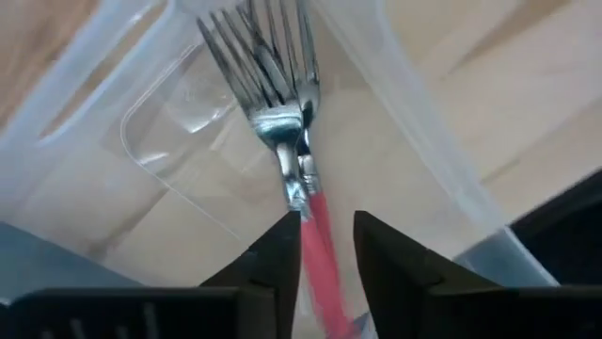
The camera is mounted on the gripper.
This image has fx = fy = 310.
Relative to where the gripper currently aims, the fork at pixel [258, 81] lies 3.0 cm left and 4.7 cm up.
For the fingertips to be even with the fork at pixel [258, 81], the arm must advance 4.6 cm.
